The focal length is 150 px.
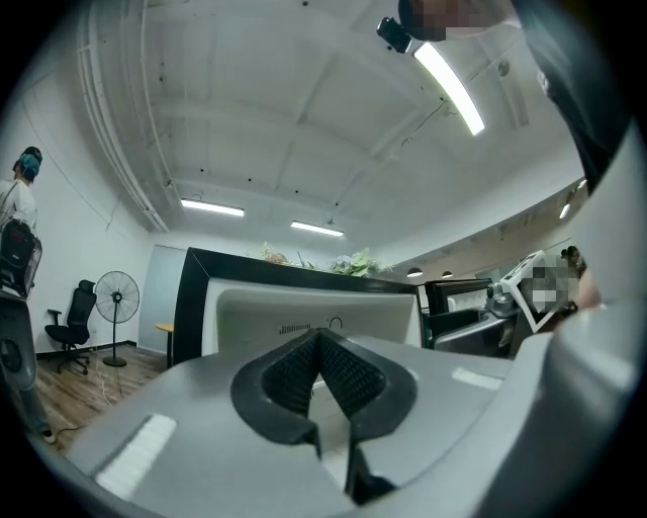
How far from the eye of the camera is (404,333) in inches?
12.09

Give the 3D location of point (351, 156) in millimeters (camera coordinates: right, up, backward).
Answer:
(571, 2017, -2691)

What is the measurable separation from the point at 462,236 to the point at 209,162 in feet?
17.967

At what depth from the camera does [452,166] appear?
7.743 feet

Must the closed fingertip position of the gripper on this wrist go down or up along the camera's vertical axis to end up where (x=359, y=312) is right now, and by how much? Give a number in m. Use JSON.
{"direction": "down", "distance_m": 0.107}

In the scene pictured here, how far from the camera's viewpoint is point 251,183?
317.9cm

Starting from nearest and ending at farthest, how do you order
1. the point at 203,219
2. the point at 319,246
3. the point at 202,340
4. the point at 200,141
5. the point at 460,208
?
1. the point at 202,340
2. the point at 200,141
3. the point at 460,208
4. the point at 203,219
5. the point at 319,246

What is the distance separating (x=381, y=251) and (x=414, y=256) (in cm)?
107.8

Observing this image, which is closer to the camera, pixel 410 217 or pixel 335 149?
pixel 335 149

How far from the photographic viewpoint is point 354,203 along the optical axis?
3.909 meters

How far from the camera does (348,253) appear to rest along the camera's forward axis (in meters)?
5.359

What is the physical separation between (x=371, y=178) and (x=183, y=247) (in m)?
4.845

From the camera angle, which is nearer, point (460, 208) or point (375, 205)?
point (460, 208)

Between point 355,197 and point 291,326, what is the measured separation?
387.8cm

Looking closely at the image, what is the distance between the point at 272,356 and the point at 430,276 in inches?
234.82

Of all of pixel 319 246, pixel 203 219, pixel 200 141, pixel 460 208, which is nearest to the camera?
pixel 200 141

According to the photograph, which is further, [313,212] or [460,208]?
[313,212]

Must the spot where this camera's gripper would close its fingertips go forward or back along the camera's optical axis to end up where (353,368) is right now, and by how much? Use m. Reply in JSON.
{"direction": "back", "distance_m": 0.037}

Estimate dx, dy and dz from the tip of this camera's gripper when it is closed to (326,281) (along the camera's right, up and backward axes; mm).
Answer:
(-4, 25, -62)

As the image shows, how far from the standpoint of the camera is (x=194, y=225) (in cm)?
334.1

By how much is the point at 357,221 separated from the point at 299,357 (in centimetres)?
483.9

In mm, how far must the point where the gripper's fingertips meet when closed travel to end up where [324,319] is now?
313

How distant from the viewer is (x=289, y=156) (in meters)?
2.650

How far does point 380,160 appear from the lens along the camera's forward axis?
274.3cm

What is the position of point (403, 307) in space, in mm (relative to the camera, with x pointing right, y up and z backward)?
(190, -117, -323)

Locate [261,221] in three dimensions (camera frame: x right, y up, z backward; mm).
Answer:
(-1817, 1077, -4276)

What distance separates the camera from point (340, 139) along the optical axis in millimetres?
2358
